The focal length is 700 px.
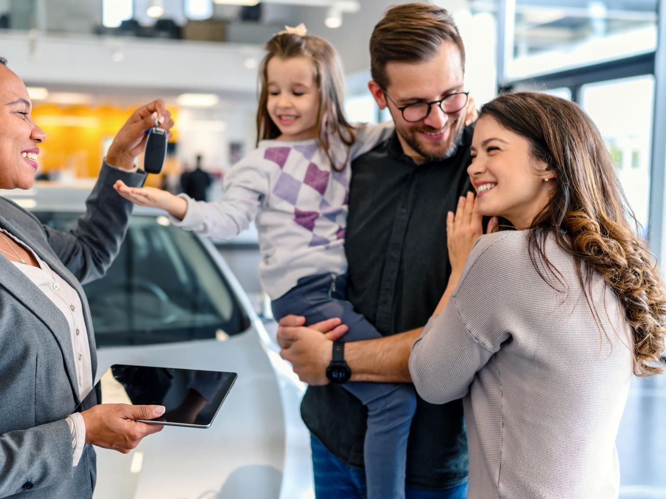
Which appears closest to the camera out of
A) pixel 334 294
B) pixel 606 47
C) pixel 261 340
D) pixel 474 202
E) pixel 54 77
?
pixel 474 202

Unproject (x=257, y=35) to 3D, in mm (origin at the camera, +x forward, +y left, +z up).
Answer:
(11677, 1278, 3618)

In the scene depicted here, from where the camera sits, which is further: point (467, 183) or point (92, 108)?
point (92, 108)

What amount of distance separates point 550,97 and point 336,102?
2.09 feet

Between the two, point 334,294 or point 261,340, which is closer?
point 334,294

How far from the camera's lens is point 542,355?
1.08 m

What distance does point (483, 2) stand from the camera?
7.70m

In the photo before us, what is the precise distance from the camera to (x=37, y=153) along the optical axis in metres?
1.11

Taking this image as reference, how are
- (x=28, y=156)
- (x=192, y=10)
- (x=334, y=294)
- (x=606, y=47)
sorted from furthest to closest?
1. (x=192, y=10)
2. (x=606, y=47)
3. (x=334, y=294)
4. (x=28, y=156)

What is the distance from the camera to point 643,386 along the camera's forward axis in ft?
16.4

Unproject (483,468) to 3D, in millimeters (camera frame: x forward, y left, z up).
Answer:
(1177, -248, -365)

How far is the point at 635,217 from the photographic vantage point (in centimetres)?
121

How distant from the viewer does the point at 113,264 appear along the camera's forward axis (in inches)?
94.9

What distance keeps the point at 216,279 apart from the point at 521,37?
21.9 feet

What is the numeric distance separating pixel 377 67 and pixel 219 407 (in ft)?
2.48

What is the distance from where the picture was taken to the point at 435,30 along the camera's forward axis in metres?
1.36

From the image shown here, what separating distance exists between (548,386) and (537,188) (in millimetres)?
320

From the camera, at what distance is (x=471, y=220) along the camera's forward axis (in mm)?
1311

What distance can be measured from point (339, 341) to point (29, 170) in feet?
2.28

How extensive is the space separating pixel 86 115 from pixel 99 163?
0.90 m

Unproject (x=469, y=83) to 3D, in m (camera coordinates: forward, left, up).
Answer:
(7.27, -1.40, 1.71)

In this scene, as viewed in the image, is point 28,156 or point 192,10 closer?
point 28,156

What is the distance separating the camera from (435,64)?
53.6 inches
